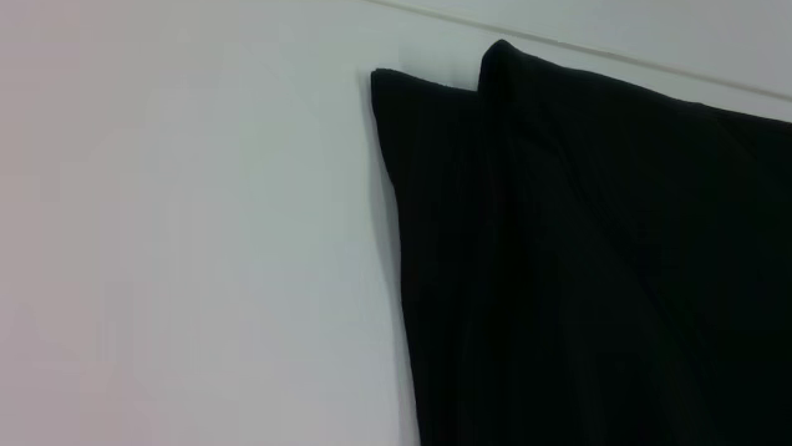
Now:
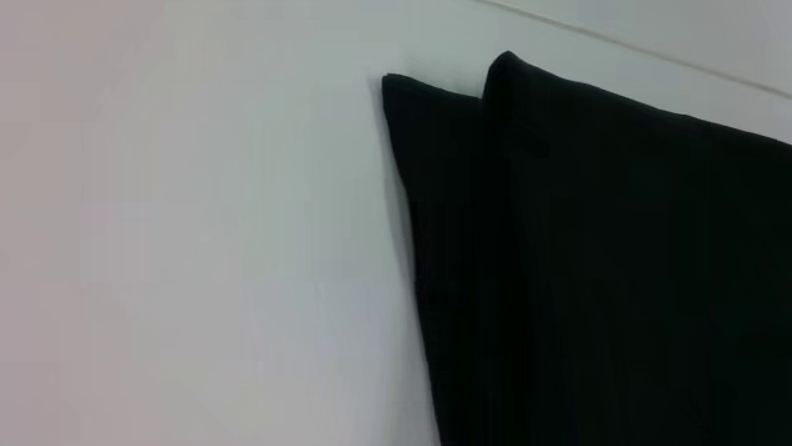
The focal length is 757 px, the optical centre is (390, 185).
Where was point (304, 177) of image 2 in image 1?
[303, 252]
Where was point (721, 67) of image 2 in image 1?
[772, 87]
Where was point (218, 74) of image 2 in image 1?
[208, 139]
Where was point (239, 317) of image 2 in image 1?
[225, 428]
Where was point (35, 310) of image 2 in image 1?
out of view
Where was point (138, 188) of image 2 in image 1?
[113, 281]
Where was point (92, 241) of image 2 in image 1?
[58, 348]
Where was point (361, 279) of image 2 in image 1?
[367, 370]
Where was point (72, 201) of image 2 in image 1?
[38, 302]
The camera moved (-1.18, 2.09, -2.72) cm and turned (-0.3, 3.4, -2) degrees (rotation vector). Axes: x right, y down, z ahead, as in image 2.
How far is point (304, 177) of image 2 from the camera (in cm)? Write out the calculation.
Same point in image 1: (303, 252)
Lens distortion: small
Without the rotation = (303, 252) rotated by (0.3, -3.4, 2) degrees = (255, 245)
Parallax in y = 245 − 177 = 68 px
Pixels from centre = 245 − 185 = 60 px
Depth = (focal length × move down − pixels from centre × move ahead) ÷ parallax = (757 × 2.09 − 60 × (-2.72)) ÷ 68 = (1582.13 − (-163.2)) ÷ 68 = 1745.33 ÷ 68 = 25.7 cm
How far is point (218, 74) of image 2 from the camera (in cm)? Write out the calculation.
Same point in image 1: (208, 139)
Lens distortion: small
Without the rotation = (208, 139) rotated by (0.3, -3.4, 2) degrees = (162, 127)
Parallax in x = 162 − 218 = -56 px
Pixels from centre = 162 − 390 = -228 px
Depth = (focal length × move right − pixels from centre × move ahead) ÷ parallax = (757 × (-1.18) − (-228) × (-2.72)) ÷ (-56) = (-893.26 − 620.16) ÷ (-56) = -1513.42 ÷ (-56) = 27.0 cm
